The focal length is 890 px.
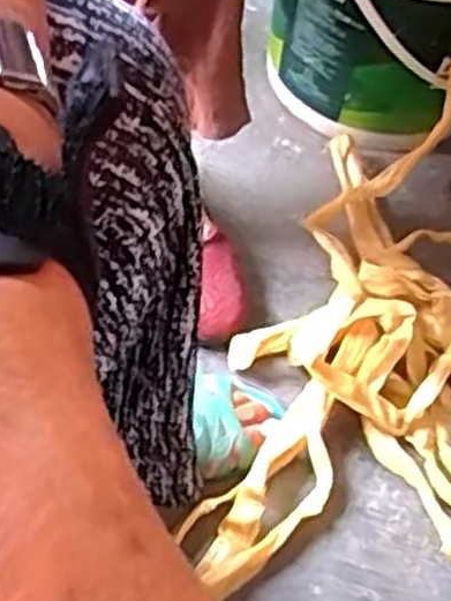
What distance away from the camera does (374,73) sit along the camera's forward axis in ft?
2.549

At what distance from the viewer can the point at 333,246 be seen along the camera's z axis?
0.776m

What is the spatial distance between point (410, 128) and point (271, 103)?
0.468 ft

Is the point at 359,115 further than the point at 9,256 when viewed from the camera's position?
Yes

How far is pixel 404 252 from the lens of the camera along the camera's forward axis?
2.548ft

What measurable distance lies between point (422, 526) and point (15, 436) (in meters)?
0.575

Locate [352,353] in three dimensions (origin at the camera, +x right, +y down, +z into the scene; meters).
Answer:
(0.097, 0.041, 0.680)

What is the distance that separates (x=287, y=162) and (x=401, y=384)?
0.851 feet

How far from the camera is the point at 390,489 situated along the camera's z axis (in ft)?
2.238

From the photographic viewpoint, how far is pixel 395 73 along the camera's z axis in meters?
0.766

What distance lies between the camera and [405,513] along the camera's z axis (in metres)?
0.672

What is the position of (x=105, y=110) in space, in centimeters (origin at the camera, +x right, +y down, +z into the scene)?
(-2.1, -3.4, 15.7)

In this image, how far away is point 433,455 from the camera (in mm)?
687

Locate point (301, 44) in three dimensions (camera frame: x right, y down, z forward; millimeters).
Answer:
(69, -234, 813)

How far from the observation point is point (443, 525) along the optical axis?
659mm

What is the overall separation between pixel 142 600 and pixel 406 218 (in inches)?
28.91

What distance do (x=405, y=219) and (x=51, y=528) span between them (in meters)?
0.740

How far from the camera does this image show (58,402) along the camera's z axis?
0.146 m
